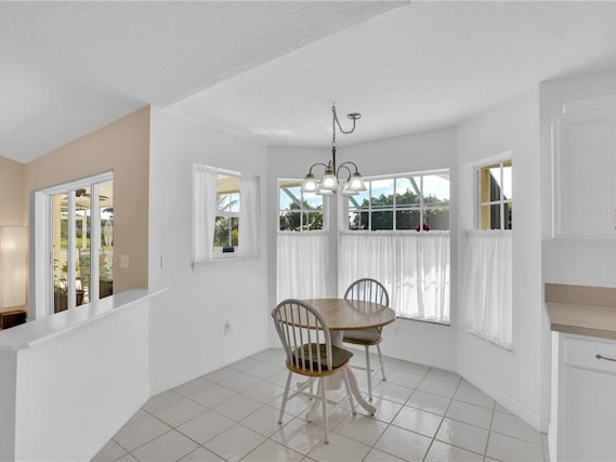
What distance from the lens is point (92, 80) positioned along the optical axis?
2417 millimetres

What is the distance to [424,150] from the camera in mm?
3556

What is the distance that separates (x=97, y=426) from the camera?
222 cm

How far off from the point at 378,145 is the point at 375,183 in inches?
17.8

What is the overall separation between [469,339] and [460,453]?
128 centimetres

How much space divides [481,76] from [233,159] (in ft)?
8.33

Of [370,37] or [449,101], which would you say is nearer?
[370,37]

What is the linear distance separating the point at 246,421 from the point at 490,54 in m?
3.07

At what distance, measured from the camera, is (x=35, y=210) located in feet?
15.6

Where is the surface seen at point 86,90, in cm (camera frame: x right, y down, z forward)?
(-174, -110, 258)

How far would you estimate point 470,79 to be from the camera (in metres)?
2.35

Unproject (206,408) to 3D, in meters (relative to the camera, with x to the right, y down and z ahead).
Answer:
(-0.83, 1.46, 2.69)

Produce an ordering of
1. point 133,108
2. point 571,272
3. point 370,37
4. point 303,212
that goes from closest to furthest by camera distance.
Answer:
point 370,37, point 571,272, point 133,108, point 303,212

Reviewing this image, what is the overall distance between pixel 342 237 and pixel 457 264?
137cm

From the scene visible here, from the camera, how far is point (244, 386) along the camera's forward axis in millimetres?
3076

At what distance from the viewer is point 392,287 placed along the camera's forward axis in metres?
3.73

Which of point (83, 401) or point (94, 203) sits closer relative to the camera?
point (83, 401)

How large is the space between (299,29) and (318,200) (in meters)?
2.59

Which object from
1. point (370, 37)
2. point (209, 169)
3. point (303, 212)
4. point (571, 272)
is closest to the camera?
point (370, 37)

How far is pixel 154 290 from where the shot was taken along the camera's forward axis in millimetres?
2816

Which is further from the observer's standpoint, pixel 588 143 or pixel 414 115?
pixel 414 115

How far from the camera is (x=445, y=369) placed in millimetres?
3394

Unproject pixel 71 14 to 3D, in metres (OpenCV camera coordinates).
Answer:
(-1.20, -1.11, 1.68)
